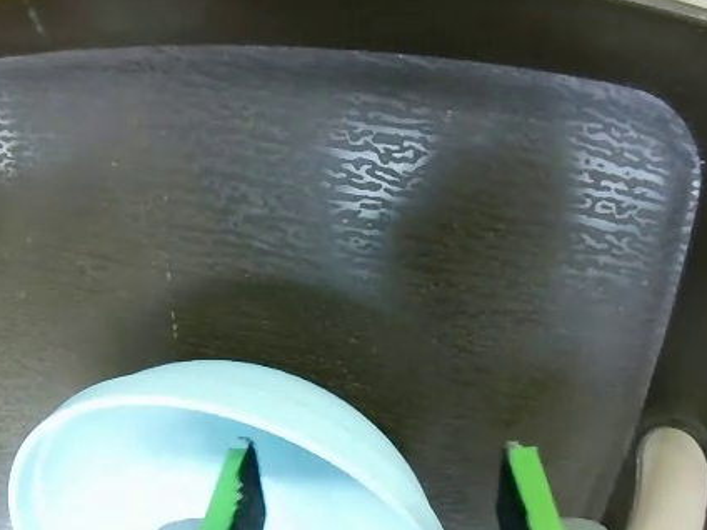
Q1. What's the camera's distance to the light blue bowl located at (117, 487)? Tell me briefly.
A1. About 0.174 m.

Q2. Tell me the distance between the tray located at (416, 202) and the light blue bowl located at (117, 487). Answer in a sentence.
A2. I get 0.127 m.

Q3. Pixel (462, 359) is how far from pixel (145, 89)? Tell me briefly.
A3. About 0.109 m, straight-line.

